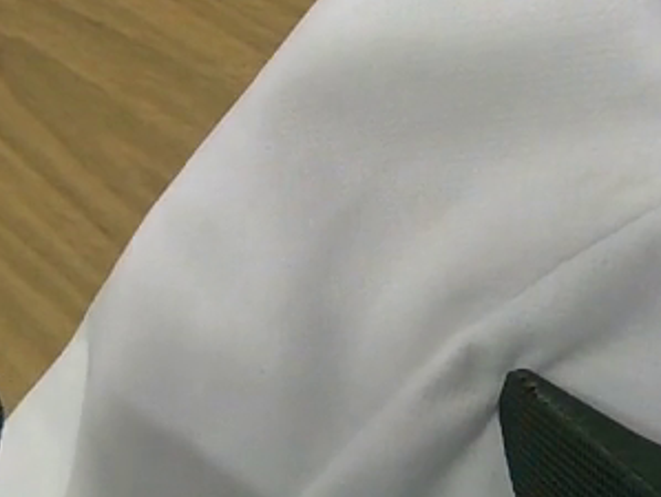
distance from camera to the spot at pixel 164,120? (in centimetres) No need to be exact. Just the number.
Answer:
20
Say whether the spot at pixel 87,263 sits closer to the lens than the spot at pixel 270,431 does.
Answer:
no
depth check: the spot at pixel 34,191 beyond the spot at pixel 529,29?
Answer:
yes
farther from camera: the spot at pixel 615,54 or the spot at pixel 135,411?
Answer:
spot at pixel 135,411
